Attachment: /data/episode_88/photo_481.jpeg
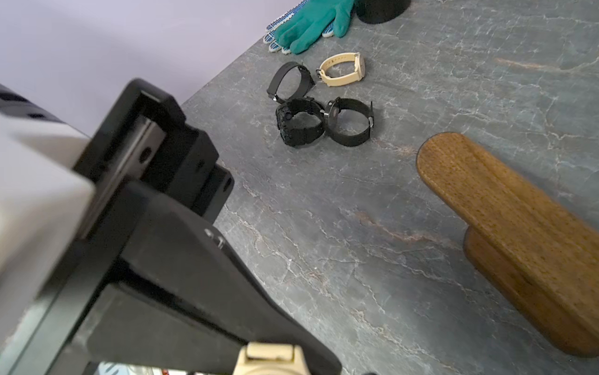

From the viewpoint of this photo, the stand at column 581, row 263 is 0.215 m away.
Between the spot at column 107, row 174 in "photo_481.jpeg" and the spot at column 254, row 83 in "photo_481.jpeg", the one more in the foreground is the spot at column 107, row 174 in "photo_481.jpeg".
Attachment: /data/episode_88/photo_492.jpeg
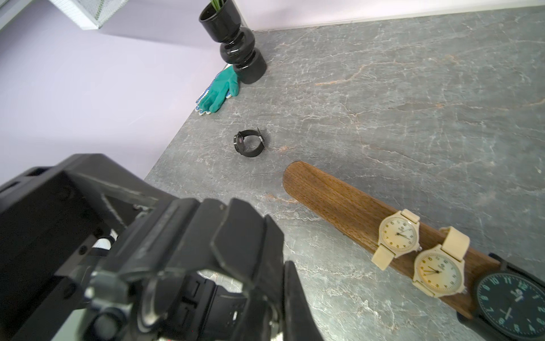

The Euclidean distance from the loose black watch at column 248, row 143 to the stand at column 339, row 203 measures 0.283 m.
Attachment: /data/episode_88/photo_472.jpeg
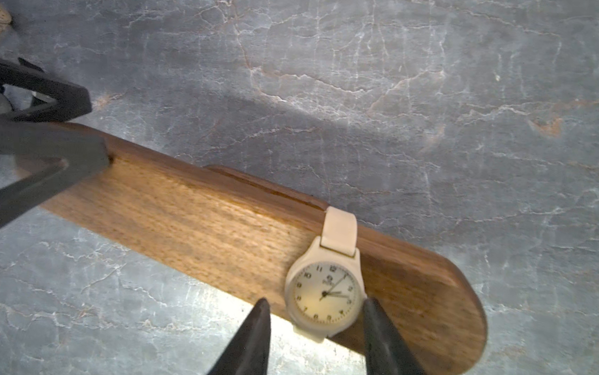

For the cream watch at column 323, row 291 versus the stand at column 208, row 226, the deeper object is the stand.
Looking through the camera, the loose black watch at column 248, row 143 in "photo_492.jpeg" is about 0.454 m away.
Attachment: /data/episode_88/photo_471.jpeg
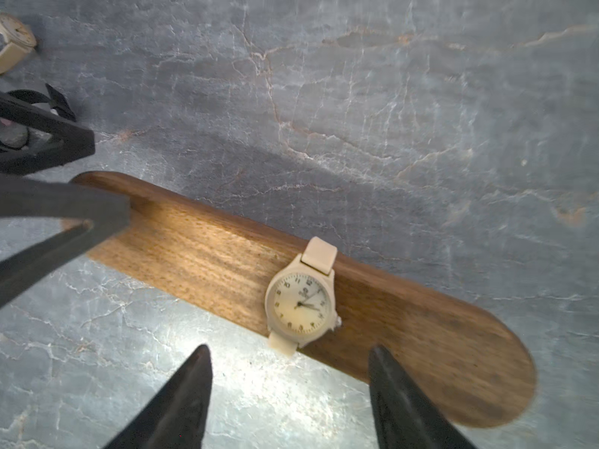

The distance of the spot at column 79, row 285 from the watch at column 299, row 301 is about 0.233 m.
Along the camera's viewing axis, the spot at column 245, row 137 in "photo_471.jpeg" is 0.222 m out.
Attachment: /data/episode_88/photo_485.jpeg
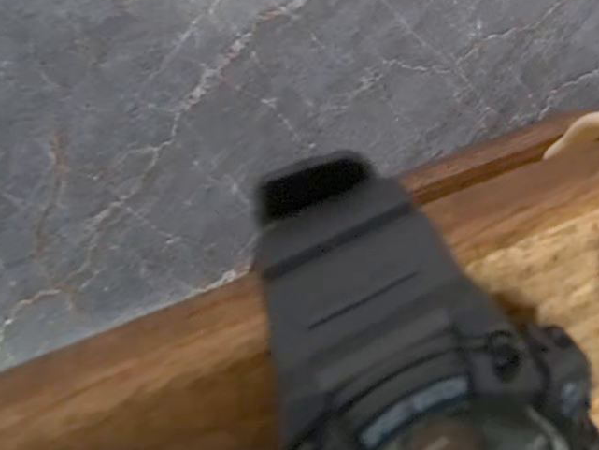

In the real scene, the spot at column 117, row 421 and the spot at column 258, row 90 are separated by 0.101 m, point to point.
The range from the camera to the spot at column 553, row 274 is 0.102 m.
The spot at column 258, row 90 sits 0.185 m from the camera.
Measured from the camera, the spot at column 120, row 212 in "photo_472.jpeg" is 0.127 m away.
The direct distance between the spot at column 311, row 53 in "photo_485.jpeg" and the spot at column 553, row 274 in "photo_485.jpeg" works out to 0.105 m.
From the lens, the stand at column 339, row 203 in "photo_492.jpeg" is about 0.223 m away.
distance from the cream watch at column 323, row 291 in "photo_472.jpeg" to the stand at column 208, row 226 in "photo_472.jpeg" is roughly 0.057 m
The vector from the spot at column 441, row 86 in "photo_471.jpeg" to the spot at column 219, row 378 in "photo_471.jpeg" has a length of 0.287 m.
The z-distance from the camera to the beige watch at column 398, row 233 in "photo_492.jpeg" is 0.180 m.
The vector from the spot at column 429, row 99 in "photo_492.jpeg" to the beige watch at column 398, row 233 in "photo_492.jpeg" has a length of 0.251 m.
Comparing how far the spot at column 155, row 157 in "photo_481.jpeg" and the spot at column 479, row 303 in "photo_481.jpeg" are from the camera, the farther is the spot at column 479, row 303 in "photo_481.jpeg".
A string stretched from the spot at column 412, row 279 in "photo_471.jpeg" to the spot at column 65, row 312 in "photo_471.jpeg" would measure 0.305 m.
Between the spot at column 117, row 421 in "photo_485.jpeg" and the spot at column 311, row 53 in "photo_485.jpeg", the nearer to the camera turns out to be the spot at column 117, row 421 in "photo_485.jpeg".
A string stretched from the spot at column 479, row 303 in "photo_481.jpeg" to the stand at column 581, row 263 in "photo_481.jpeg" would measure 0.096 m.
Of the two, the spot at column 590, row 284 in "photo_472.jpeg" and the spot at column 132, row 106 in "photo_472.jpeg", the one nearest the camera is the spot at column 590, row 284 in "photo_472.jpeg".
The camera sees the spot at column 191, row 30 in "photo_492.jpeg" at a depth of 0.619 m.
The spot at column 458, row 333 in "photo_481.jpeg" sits 0.284 m from the camera.
